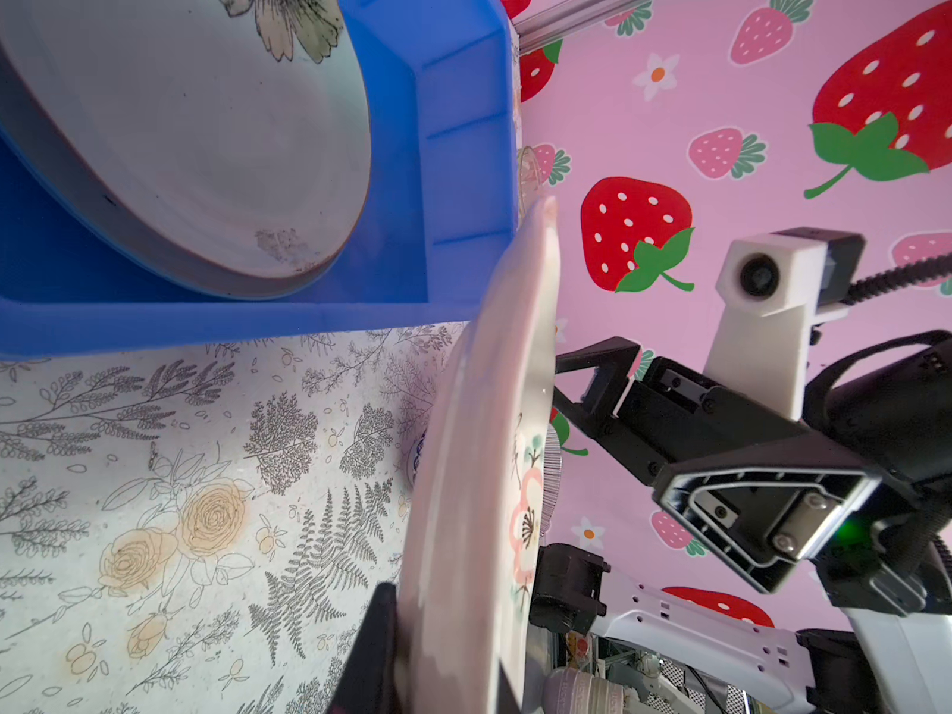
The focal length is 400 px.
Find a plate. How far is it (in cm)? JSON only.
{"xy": [185, 115], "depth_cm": 18.5}
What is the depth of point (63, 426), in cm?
17.4
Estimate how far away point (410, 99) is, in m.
0.38
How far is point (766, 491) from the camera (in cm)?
17.4
